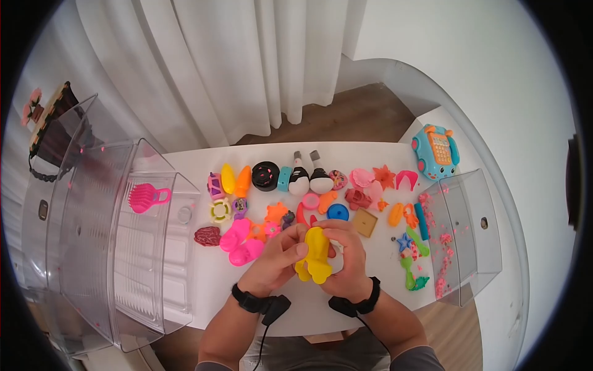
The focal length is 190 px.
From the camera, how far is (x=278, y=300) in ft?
0.966

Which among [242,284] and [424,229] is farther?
[424,229]

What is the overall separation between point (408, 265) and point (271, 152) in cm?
45.5

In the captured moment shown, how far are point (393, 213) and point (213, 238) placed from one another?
42.3 centimetres

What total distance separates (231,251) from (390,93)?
176.4 centimetres

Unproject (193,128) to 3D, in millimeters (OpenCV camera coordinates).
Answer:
(-418, -232, 711)

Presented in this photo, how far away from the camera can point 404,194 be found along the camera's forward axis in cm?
44.3

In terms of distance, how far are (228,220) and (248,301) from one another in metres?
0.189

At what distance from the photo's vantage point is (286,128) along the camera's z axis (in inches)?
52.01

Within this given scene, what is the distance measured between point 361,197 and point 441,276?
0.331 metres

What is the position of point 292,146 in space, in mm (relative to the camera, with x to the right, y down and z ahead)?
(3, -98, 502)

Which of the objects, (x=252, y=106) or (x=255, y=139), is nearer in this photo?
(x=252, y=106)

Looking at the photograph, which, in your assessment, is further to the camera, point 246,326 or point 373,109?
point 373,109

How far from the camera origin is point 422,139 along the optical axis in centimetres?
44.3

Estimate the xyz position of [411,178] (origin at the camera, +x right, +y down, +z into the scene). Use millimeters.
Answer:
(318, -13, 433)

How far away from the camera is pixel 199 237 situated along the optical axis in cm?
39.2

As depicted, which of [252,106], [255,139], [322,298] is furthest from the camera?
[255,139]

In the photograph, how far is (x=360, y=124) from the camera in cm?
134.7

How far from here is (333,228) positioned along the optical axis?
275 millimetres

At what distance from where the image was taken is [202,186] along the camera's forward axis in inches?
17.10

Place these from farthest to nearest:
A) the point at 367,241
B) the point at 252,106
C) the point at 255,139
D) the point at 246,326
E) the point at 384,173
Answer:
1. the point at 255,139
2. the point at 252,106
3. the point at 384,173
4. the point at 367,241
5. the point at 246,326

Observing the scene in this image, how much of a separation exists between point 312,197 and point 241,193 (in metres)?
0.163

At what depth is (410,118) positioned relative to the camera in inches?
54.12
